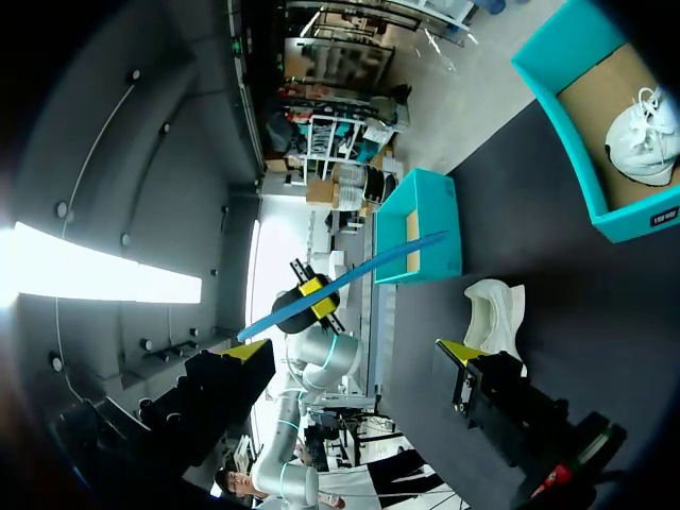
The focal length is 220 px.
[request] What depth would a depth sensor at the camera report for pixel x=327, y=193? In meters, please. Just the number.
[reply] 2.81
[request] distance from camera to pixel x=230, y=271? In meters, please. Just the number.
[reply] 4.53
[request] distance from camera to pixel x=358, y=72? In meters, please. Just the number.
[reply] 3.94
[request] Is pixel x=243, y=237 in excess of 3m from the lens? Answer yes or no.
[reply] yes
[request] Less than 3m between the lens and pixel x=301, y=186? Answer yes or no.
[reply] no
